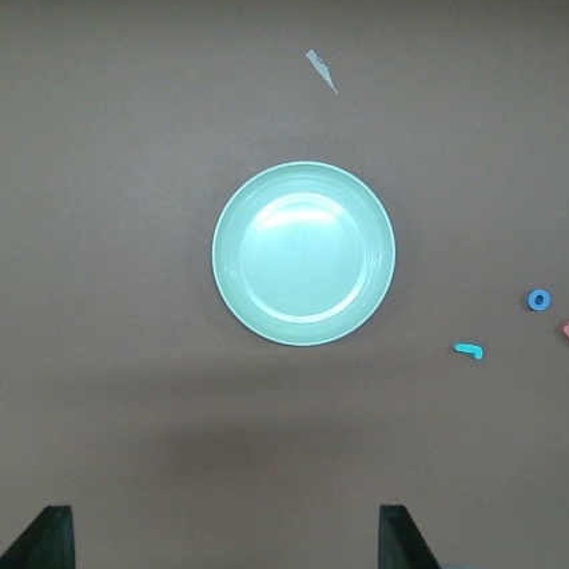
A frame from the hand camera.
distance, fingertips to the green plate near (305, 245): 0.440 m
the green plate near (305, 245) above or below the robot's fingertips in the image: above
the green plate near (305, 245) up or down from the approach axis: up
